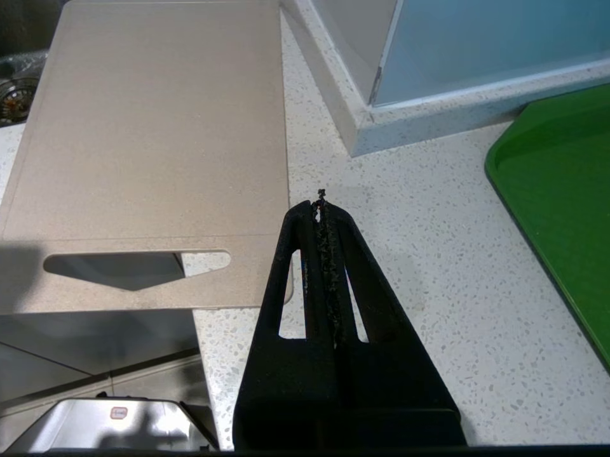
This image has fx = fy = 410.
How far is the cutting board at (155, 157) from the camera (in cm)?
37.4
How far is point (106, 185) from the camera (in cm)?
36.1
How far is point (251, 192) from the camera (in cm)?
36.0
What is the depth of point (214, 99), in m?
0.410
